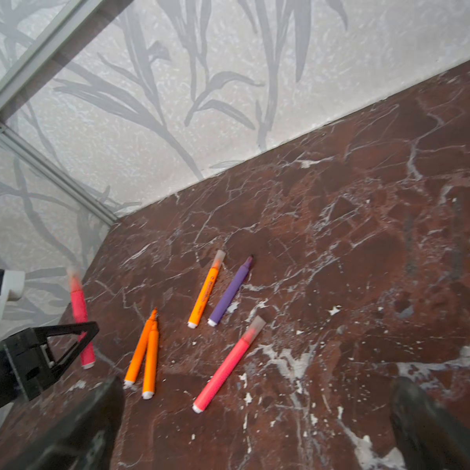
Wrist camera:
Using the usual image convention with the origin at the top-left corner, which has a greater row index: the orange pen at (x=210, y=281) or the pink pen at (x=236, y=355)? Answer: the pink pen
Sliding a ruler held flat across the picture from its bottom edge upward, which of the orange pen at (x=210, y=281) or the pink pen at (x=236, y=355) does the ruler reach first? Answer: the pink pen
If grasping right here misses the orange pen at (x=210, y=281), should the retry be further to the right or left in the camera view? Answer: left
